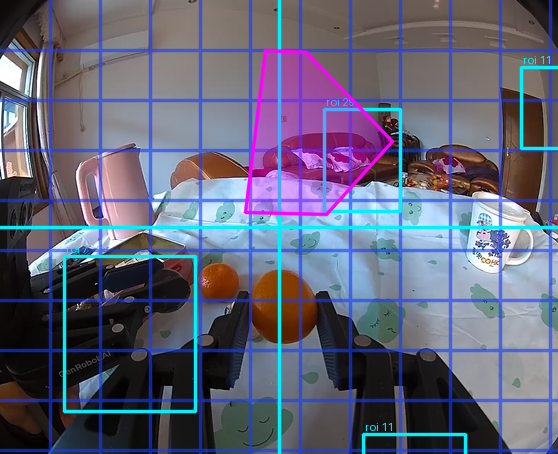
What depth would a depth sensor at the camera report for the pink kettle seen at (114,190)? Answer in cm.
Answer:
Roughly 41.6 cm
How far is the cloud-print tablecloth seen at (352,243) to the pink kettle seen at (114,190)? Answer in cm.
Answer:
Roughly 51.2 cm
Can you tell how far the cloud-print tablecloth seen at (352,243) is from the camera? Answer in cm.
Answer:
Roughly 31.6 cm
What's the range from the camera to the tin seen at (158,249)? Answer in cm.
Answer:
Roughly 33.8 cm
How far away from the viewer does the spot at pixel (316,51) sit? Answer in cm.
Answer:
Roughly 275.4 cm
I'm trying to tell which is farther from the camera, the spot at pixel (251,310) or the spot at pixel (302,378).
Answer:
The spot at pixel (302,378)
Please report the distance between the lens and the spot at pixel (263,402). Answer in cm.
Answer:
Roughly 12.9 cm
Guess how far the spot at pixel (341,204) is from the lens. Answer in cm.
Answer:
Roughly 39.4 cm
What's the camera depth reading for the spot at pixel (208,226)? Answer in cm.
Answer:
Roughly 45.0 cm
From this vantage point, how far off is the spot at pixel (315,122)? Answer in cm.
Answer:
Roughly 314.9 cm
